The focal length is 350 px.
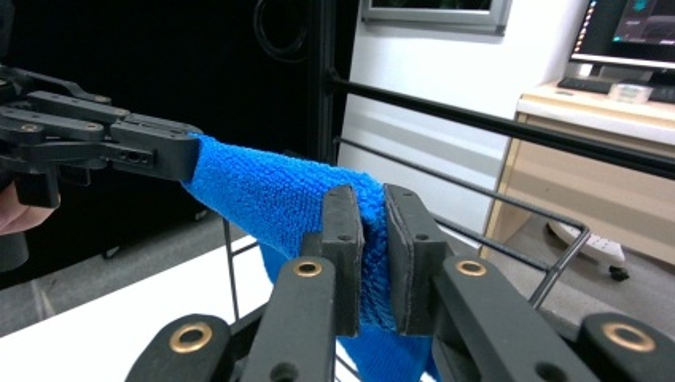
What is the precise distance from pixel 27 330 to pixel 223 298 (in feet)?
0.74

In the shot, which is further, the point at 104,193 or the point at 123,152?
the point at 104,193

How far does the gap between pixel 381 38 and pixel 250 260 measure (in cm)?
130.4

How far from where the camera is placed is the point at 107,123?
0.579 feet

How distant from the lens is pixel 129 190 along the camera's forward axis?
141.8cm

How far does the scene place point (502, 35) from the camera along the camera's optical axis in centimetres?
117.4

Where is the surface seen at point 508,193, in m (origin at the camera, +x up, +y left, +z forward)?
(-0.011, -0.677, 1.359)

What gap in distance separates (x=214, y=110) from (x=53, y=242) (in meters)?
0.78

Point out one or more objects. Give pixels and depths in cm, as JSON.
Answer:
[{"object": "blue towel", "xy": [271, 194], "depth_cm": 13.8}]

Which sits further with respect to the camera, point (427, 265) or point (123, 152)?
point (123, 152)

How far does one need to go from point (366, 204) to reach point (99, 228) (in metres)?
1.62

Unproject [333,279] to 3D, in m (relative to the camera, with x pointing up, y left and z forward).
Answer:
(-0.017, 0.001, 0.065)

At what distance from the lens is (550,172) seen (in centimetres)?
122.9

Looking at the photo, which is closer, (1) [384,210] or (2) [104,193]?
(1) [384,210]

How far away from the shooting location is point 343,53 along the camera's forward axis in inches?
63.49

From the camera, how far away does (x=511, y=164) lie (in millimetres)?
1311

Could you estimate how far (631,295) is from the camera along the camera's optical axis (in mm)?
1370

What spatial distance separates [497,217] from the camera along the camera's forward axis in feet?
4.62
